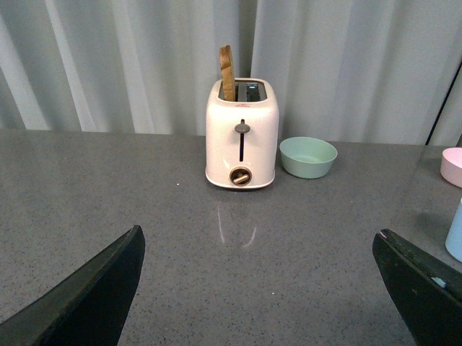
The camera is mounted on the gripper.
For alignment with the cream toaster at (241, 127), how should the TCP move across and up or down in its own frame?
It's 1 cm right and 9 cm down in the gripper's frame.
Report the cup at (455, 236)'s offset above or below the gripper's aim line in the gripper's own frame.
For the arm to point straight at the cup at (455, 236), its up/down shift in gripper coordinates is 21 cm down.
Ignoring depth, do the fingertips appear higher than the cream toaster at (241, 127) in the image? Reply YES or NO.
NO.
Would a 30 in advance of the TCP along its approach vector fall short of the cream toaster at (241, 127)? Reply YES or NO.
NO
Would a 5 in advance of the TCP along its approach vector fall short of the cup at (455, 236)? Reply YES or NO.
YES
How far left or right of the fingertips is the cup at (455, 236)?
Best guess: 31 cm right.
